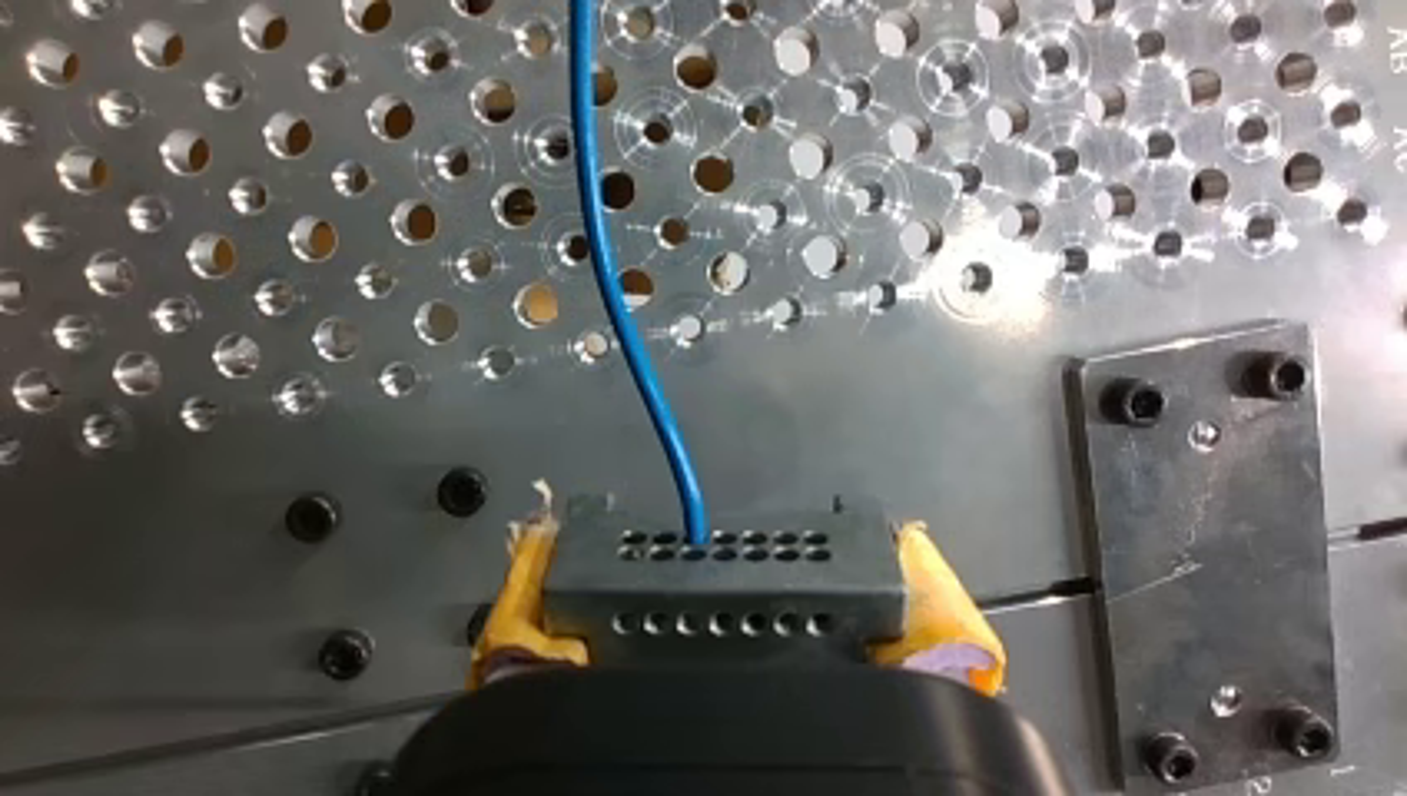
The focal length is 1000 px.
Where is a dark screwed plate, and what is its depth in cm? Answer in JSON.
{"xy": [1202, 562], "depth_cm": 21.4}
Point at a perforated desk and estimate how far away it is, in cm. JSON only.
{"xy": [200, 250], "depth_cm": 19.6}
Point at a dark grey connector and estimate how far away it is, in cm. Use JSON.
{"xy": [721, 575], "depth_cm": 11.2}
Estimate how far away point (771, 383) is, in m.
0.21
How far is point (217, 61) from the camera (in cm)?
19.1
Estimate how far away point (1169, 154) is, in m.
0.20
